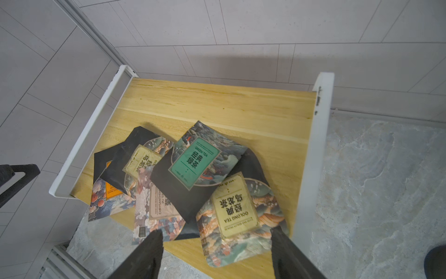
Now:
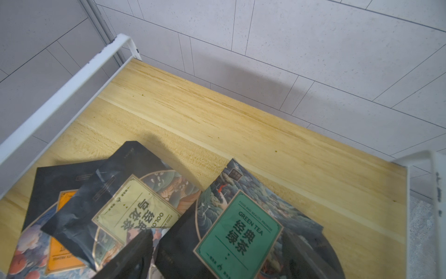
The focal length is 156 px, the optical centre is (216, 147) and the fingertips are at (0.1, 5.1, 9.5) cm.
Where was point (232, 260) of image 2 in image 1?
[189, 172]
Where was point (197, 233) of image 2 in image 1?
[173, 164]
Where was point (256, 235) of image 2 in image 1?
[203, 157]
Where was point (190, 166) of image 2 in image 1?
[170, 132]
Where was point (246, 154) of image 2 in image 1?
[204, 115]
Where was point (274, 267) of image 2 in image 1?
[211, 171]
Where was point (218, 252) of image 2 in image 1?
[181, 169]
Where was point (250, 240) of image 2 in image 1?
[199, 160]
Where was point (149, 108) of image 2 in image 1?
[145, 105]
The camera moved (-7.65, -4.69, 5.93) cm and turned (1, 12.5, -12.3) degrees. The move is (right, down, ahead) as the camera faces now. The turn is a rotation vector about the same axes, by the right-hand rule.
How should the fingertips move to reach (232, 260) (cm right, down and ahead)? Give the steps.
In image 1: (189, 172)
Lens distortion: small
Without the rotation = (189, 172) rotated by (-1, -12.5, 12.3) degrees = (147, 166)
Shift in y = 166 - 260 = -94 px
Pixels from centre = 166 - 147 = 19 px
Depth = (focal length · move down - pixels from centre · move ahead) / shift = (156 · (-4.69) - 19 · 5.93) / (-94) = (-731.64 - 112.67) / (-94) = -844.31 / (-94) = 9.0 cm
Right of the camera ≈ 1.0 cm
Down from the camera ≈ 6.0 cm
Offset = (right, down, depth) - fingertips = (1.0, 6.0, 9.0) - (0.1, 5.1, 9.5) = (0.9, 0.9, -0.5) cm
Between the fingers? yes
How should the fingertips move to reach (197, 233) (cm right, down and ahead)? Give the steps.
In image 1: (173, 164)
Lens distortion: small
Without the rotation = (173, 164) rotated by (-1, -12.5, 12.3) degrees = (130, 154)
Shift in y = 154 - 233 = -79 px
Pixels from centre = 154 - 147 = 7 px
Depth = (focal length · move down - pixels from centre · move ahead) / shift = (156 · (-4.69) - 7 · 5.93) / (-79) = (-731.64 - 41.51) / (-79) = -773.15 / (-79) = 9.8 cm
Right of the camera ≈ -1.1 cm
Down from the camera ≈ 5.0 cm
Offset = (right, down, depth) - fingertips = (-1.1, 5.0, 9.8) - (0.1, 5.1, 9.5) = (-1.2, -0.1, 0.3) cm
Between the fingers? yes
